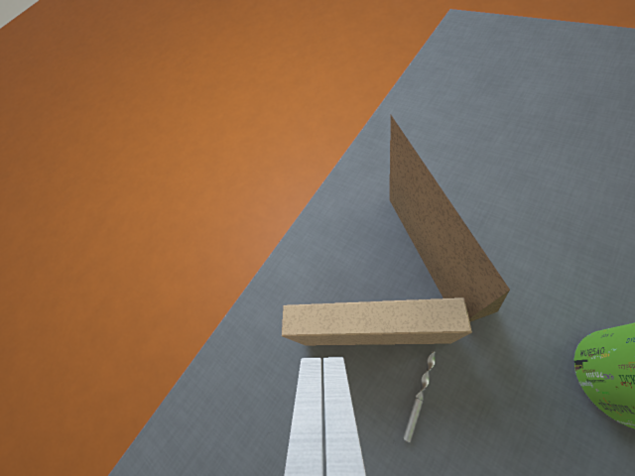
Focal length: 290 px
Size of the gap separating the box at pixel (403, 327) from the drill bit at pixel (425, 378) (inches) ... 0.2
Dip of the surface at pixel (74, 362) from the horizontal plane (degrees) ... 0
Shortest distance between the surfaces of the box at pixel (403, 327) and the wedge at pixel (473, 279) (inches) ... 0.2
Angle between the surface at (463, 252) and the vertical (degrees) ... 0
